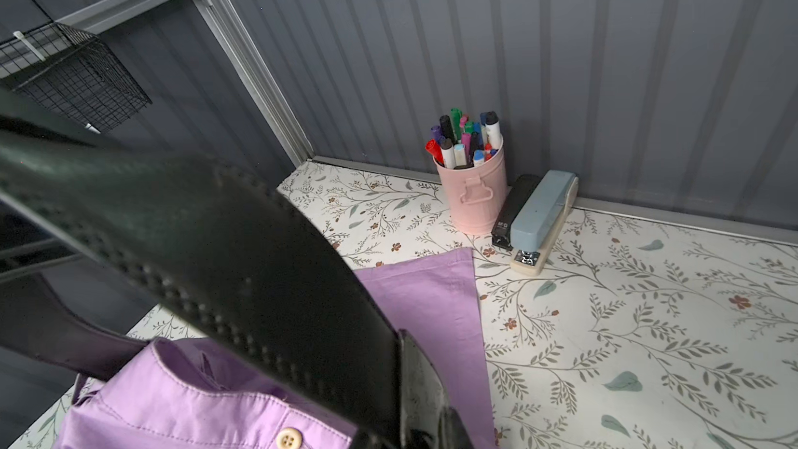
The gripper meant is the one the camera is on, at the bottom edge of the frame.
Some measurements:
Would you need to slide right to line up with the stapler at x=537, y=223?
Yes.
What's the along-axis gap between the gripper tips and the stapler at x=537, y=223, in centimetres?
28.7
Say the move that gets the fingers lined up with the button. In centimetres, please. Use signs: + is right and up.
[-8.2, -11.1]
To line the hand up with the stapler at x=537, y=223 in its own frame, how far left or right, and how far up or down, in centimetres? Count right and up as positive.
[14.0, -6.4]
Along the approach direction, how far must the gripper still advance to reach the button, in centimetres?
7.0
